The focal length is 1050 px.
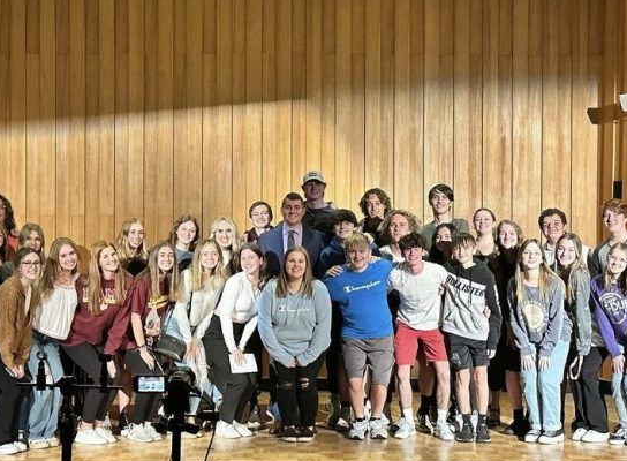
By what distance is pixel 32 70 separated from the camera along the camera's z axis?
1079cm

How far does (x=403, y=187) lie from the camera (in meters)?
10.8

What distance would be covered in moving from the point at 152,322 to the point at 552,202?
195 inches

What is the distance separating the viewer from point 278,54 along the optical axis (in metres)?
10.9

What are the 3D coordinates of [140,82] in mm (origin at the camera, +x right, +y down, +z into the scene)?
(-1808, -1544, 10833)

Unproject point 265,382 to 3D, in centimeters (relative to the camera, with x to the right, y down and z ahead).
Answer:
(-47, 149, 1026)

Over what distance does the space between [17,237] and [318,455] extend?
3.56m

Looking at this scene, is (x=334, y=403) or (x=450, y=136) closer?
(x=334, y=403)

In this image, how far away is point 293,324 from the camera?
7356 millimetres

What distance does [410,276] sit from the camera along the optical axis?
7.50m

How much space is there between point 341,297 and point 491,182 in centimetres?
381

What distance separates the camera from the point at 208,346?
24.7 feet

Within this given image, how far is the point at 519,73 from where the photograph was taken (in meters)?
10.9

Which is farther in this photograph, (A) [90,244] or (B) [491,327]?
(A) [90,244]

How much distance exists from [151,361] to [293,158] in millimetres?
3925

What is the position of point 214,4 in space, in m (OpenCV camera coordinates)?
(-1.03, -2.36, 10.86)

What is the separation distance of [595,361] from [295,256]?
89.1 inches

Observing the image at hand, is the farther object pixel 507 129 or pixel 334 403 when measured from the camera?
pixel 507 129

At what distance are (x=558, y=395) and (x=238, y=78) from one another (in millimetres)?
5034

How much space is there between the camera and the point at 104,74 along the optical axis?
10811 millimetres

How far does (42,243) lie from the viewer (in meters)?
8.16
